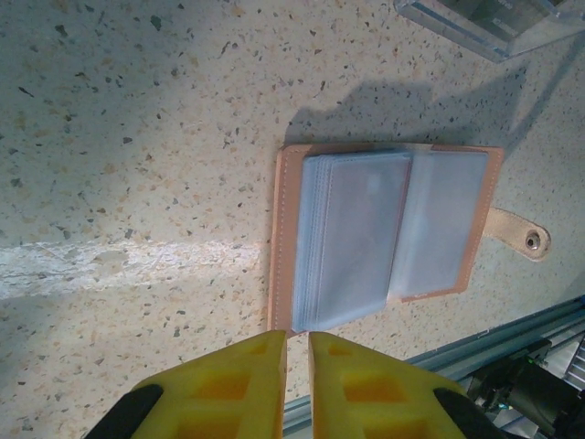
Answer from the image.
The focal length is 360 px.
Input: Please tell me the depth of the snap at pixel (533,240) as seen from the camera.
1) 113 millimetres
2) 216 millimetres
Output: 2
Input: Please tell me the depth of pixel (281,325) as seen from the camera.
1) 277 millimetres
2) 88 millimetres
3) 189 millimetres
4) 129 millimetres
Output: 3
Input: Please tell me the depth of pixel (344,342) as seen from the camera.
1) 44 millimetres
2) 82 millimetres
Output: 2
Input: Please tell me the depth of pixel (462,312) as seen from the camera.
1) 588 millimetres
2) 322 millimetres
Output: 2
